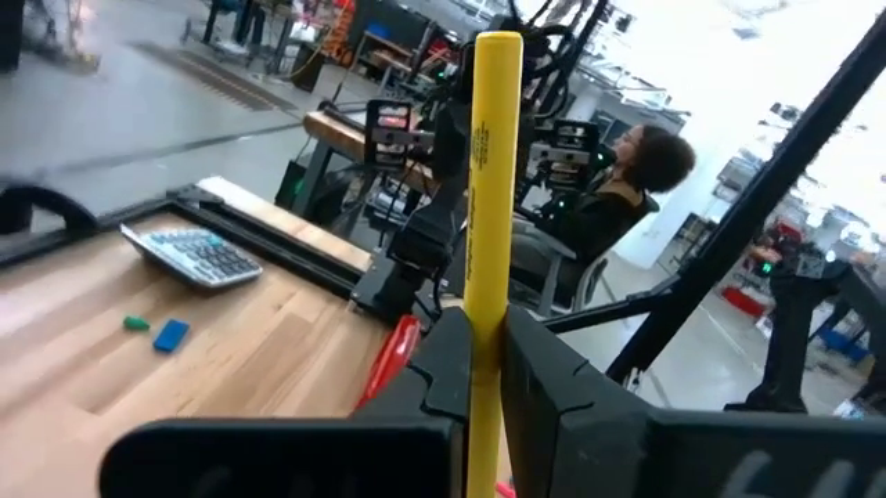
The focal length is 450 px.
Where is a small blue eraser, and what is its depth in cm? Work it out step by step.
Pixel: (168, 340)
Endpoints: (160, 351), (181, 321)
Size in the image = √((181 − 160)² + (351 − 321)²) = 37 px
Actual size ≈ 4.1 cm
Depth = focal length × actual size / size in the image = 450 × 4.1 / 37 = 49.9 cm
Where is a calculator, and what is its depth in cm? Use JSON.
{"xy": [191, 251], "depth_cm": 57.6}
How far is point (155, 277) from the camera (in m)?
0.54
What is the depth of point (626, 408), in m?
0.06
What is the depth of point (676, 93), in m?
4.63
